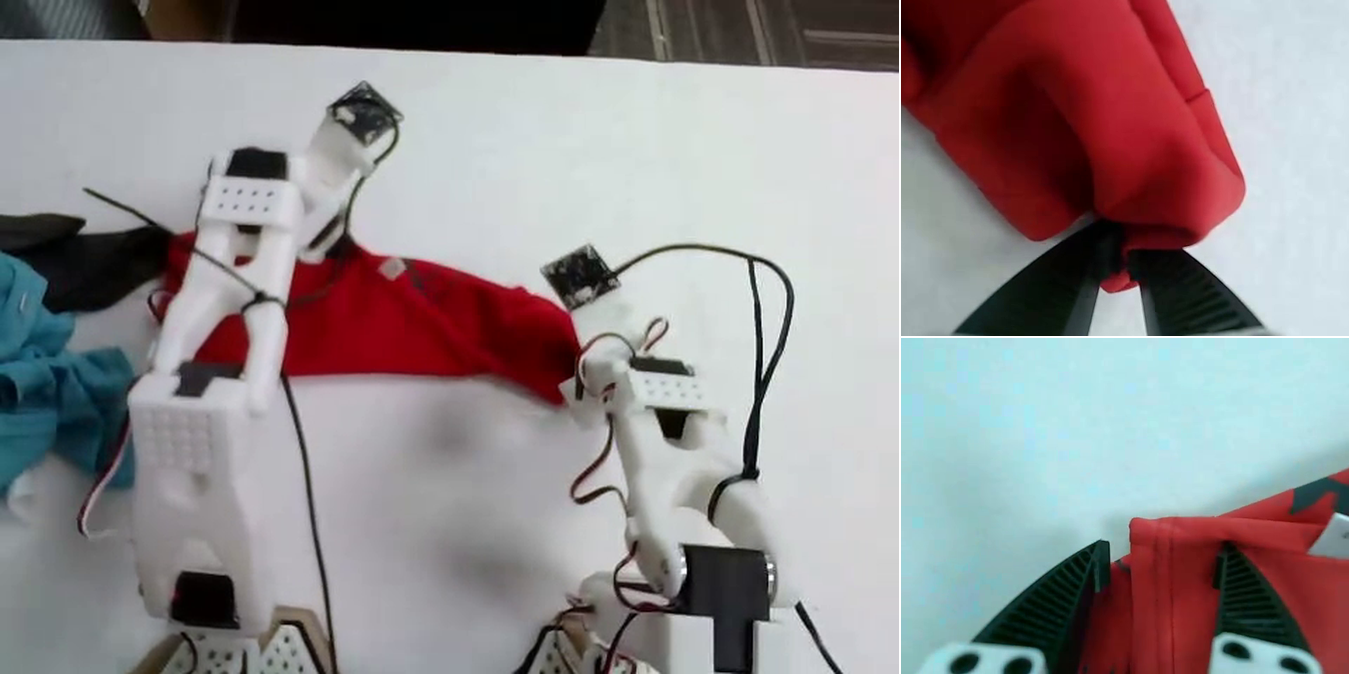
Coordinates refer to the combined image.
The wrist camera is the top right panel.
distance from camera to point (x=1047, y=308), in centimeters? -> approximately 8.9 cm
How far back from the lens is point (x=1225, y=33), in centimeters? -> approximately 11.7 cm
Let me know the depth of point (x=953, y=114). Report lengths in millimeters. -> approximately 105 mm
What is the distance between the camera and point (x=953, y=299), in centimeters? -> approximately 12.1 cm
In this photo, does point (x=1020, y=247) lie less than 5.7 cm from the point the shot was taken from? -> no
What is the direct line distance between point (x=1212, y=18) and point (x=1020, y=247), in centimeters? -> approximately 9.1 cm
